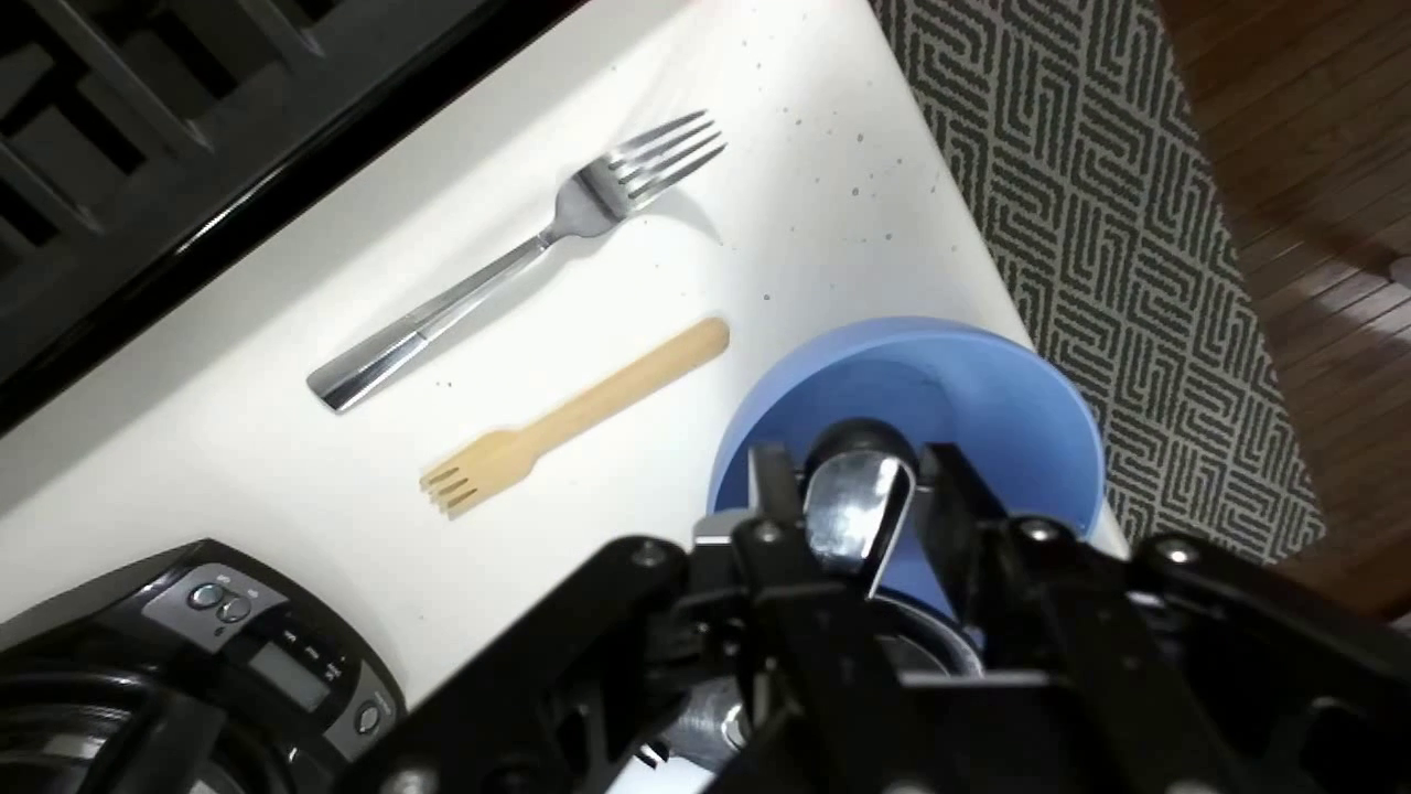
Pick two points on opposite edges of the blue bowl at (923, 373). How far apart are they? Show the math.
Physical size ≈ 14.8 cm
Opposite edges: (740, 408), (1098, 433)
Size in the image = √((1098 − 740)² + (433 − 408)²) = 359 px
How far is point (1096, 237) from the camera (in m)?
1.381
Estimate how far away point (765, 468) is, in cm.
15.4
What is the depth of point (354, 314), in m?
0.337
